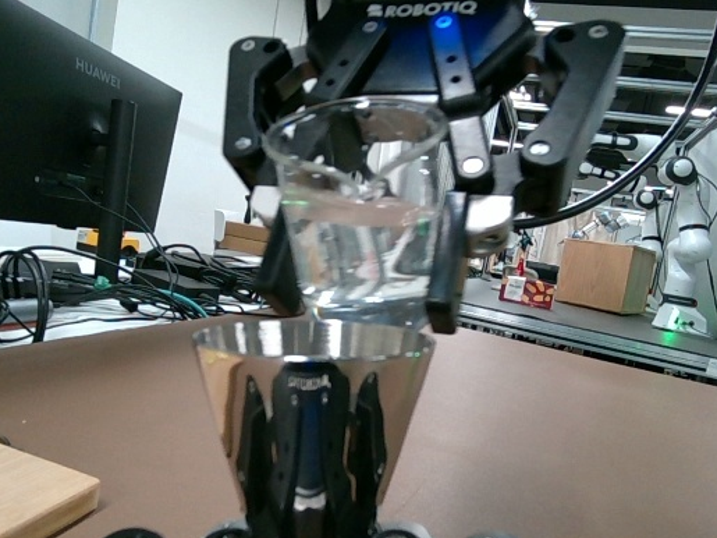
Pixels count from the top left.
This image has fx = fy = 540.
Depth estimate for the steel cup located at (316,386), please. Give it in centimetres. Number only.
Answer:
9.6
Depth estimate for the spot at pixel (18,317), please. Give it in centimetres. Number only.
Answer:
64.1
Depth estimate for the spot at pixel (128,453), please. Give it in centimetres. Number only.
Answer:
37.1
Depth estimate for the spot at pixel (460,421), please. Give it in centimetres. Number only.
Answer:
57.0
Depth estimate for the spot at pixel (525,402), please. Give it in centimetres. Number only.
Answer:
69.7
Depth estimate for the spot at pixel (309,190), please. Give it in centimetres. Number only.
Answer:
15.6
